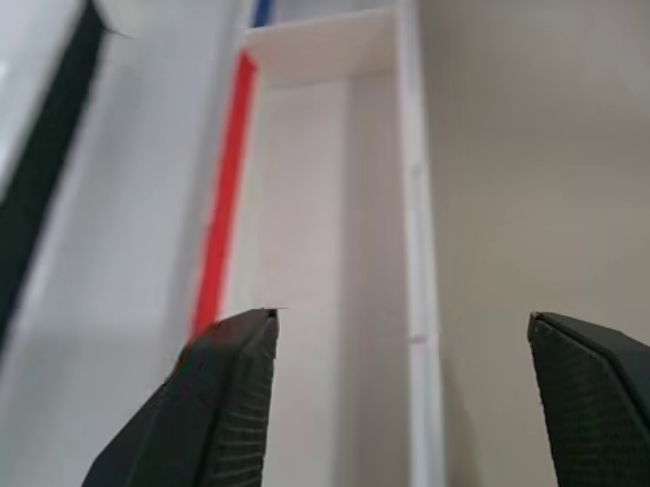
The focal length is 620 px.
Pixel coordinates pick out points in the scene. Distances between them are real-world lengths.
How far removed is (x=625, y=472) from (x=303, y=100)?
0.132 meters

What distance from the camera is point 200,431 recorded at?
0.213ft

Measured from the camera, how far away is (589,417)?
0.243 ft

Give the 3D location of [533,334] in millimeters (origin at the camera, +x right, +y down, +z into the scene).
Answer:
(33, 14, 94)

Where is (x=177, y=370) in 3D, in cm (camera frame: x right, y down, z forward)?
(-1.8, 1.6, 7.6)

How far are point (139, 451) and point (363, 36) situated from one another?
130 mm

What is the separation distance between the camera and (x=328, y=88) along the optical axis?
6.85 inches

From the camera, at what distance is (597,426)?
0.236 feet

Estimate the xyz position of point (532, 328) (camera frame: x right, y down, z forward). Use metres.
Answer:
(0.033, 0.014, 0.095)

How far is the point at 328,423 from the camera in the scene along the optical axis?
0.120 meters

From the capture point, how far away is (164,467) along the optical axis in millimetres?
61

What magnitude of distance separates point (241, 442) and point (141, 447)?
0.038 ft

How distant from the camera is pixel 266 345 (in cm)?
8.5

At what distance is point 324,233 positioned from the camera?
0.486 feet

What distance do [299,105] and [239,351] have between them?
0.355ft

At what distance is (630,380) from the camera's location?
0.220ft

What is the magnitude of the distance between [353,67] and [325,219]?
4.8 centimetres
